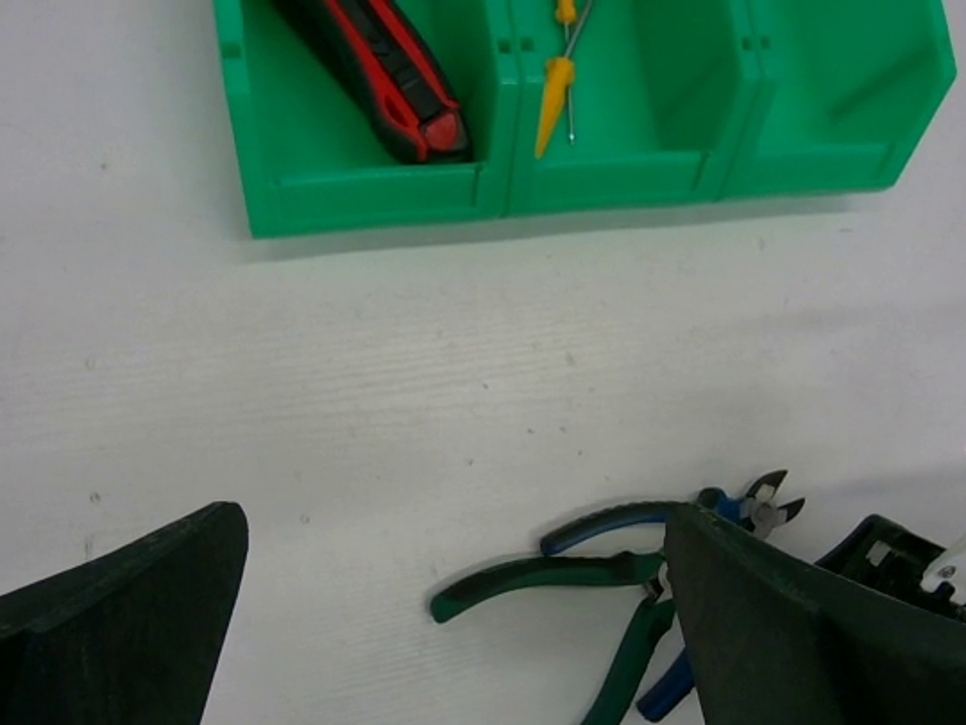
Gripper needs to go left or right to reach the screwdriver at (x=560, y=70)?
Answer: Right
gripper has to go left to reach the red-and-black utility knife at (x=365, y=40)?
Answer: Yes
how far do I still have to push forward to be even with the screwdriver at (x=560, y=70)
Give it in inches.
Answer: 11.8in
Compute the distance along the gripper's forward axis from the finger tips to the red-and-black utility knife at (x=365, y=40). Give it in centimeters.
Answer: 24.1cm
